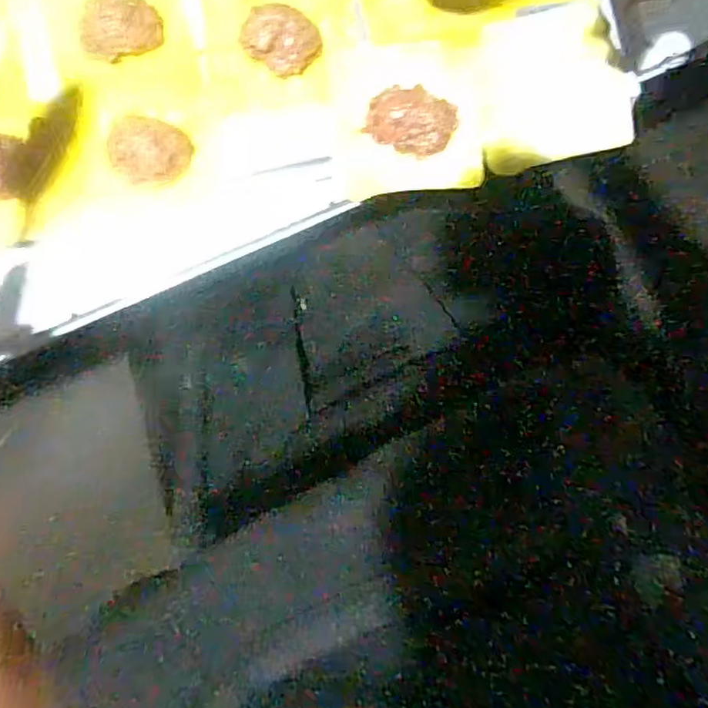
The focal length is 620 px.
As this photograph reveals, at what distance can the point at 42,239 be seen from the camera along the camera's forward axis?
0.301 metres

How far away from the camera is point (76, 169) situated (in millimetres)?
295

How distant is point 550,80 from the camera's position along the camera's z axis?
29.8 centimetres

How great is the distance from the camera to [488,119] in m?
0.296

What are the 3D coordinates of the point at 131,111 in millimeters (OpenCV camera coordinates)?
(-113, -123, 290)

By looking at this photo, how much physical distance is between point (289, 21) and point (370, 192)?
0.305ft

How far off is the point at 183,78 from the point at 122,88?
0.031 meters

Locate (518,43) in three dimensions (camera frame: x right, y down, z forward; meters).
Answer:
(0.083, -0.158, 0.298)

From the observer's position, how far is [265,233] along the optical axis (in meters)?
0.320

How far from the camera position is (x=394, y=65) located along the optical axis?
0.976 ft

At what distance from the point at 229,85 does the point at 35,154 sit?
0.339 feet

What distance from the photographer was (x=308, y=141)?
0.307 metres

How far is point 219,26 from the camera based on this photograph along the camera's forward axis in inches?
11.53

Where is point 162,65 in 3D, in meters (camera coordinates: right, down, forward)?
(-0.098, -0.148, 0.292)

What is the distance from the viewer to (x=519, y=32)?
298 mm

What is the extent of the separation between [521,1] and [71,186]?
248mm

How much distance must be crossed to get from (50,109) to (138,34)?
0.192 feet

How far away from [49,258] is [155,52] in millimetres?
119
